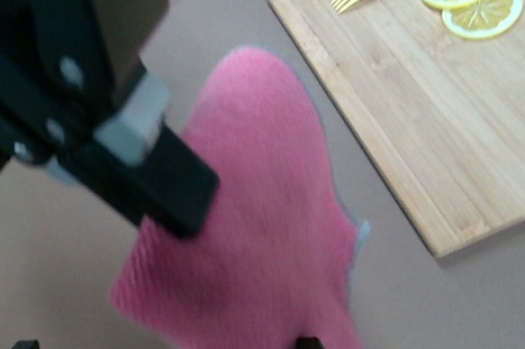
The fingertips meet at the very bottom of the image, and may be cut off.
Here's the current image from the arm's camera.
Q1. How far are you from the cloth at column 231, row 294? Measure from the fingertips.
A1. 39 millimeters

